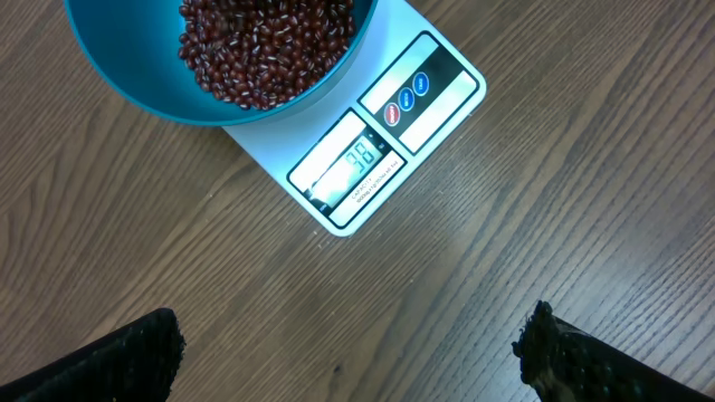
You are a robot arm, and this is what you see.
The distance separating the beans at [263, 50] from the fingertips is 0.192 m.
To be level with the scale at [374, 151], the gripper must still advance 0.173 m.
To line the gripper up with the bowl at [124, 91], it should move 0.118 m to the left and 0.043 m up.
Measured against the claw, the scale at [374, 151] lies right.
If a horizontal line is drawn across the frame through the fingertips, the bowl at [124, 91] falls above it.
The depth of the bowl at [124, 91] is 0.181 m.
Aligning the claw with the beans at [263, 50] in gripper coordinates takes 0.059 m to the left and 0.058 m up.
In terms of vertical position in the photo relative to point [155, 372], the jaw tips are further up.
